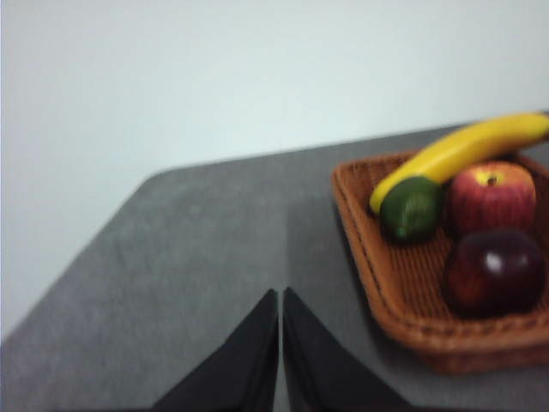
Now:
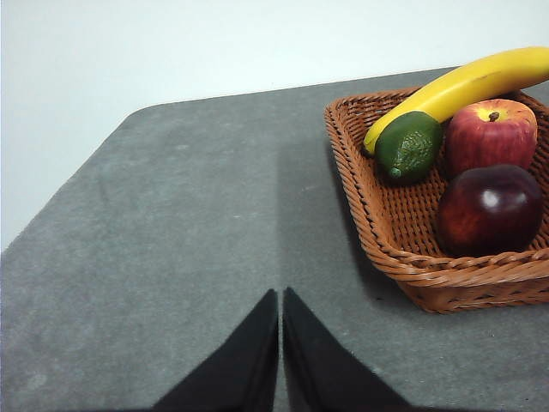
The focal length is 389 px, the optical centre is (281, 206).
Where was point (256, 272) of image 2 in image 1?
hidden
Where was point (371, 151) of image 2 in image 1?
[377, 213]
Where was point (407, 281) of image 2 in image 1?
[416, 348]
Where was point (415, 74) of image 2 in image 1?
[415, 135]
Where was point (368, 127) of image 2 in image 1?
[373, 189]
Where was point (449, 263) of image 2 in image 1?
[456, 330]
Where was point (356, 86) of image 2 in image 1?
[360, 147]
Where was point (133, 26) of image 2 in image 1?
[151, 99]
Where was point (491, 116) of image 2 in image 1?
[488, 181]
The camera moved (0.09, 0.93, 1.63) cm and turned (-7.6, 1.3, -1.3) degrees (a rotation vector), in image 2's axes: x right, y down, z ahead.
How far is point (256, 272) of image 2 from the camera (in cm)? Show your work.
In image 1: hidden, so can't triangulate
Depth by eye ≈ 30.7 cm
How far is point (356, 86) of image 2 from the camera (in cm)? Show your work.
In image 1: (360, 147)
Lens distortion: small
Without the rotation = (360, 147) rotated by (7.6, -1.3, 1.3) degrees = (355, 95)
Shift in y = 95 - 86 = 9 px, too small to triangulate
Depth by eye ≈ 67.7 cm
